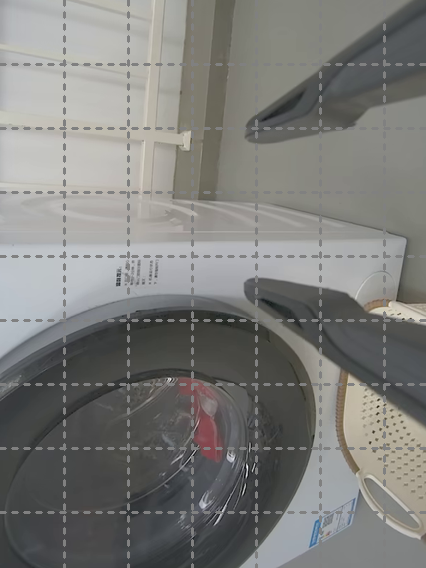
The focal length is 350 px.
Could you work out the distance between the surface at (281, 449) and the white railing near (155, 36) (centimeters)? That's roughly 112.4 centimeters.
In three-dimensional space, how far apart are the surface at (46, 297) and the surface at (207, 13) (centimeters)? I'd say 108.7 centimeters.
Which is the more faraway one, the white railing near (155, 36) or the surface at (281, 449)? It's the white railing near (155, 36).
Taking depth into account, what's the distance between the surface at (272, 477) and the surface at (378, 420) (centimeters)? Straight line: 20.7 centimeters.
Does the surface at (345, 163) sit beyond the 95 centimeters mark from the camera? No.
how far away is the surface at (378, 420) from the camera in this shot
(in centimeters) Looks like 61.9 centimeters.
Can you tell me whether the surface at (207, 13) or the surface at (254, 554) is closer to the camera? The surface at (254, 554), I think.
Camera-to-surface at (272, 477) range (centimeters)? Its depth is about 54.1 centimeters.
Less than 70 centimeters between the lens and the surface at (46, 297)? Yes.
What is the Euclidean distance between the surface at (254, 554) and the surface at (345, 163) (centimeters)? They're about 69.9 centimeters apart.
